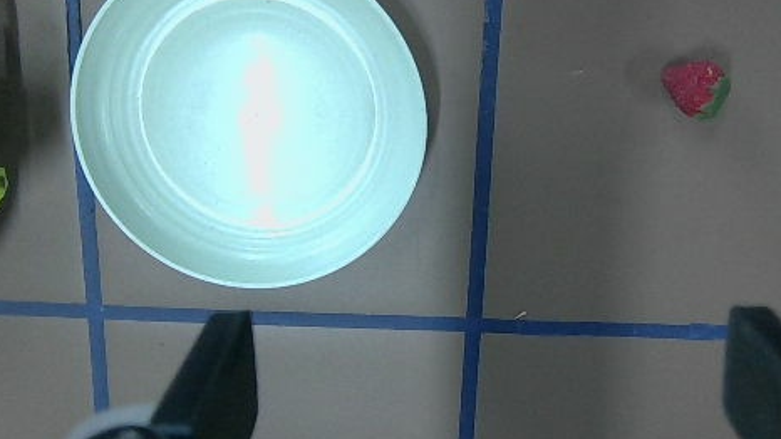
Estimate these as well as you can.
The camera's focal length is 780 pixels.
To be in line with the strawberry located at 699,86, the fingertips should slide 5.1 in to the right.
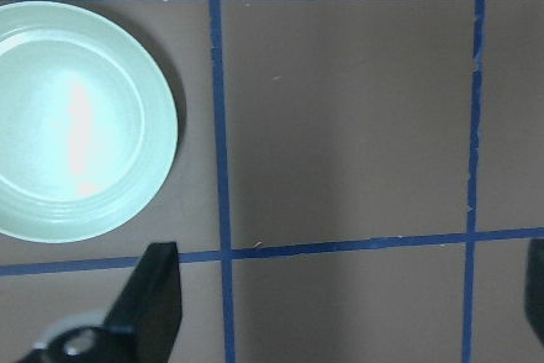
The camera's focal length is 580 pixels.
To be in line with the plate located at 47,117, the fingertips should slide 9.3 in to the left.
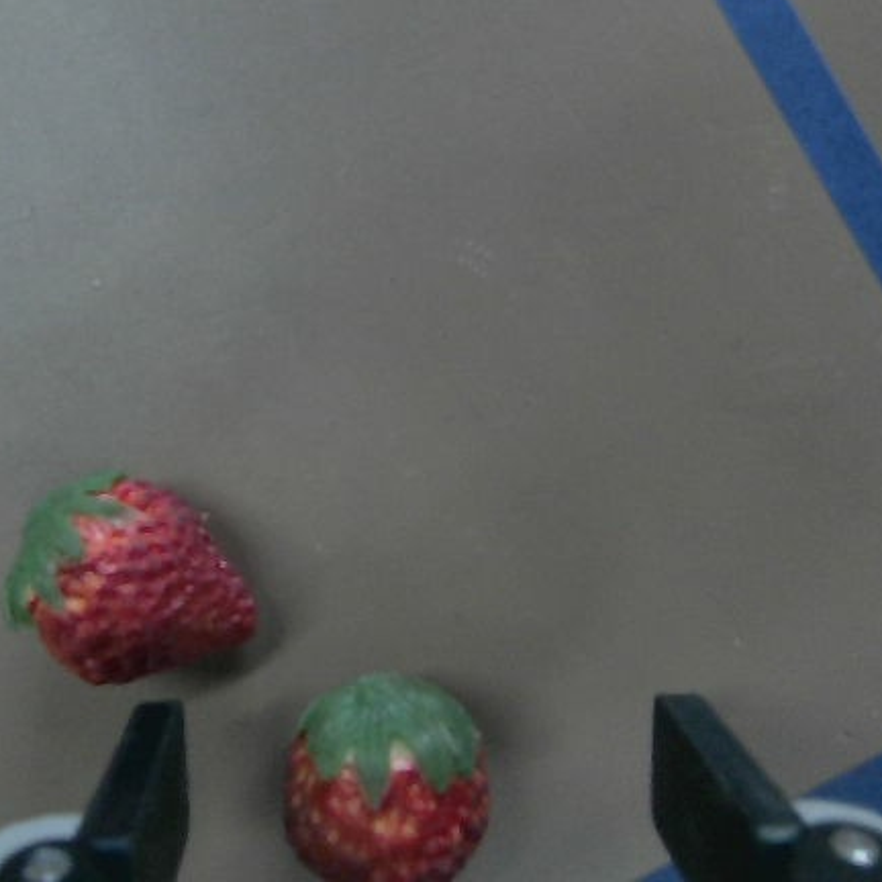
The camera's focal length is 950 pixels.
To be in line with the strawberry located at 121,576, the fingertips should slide 1.7 in to the left.
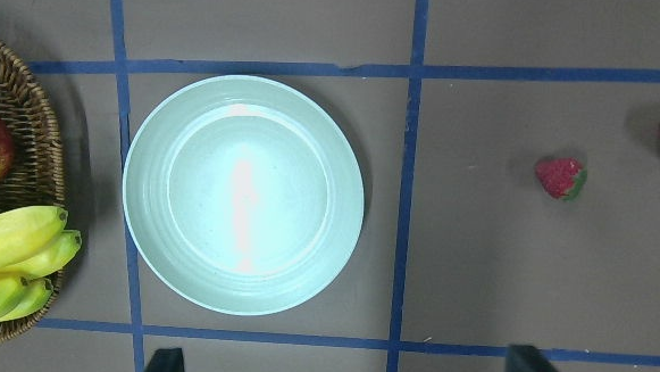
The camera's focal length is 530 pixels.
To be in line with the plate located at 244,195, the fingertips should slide 2.7 in to the left.
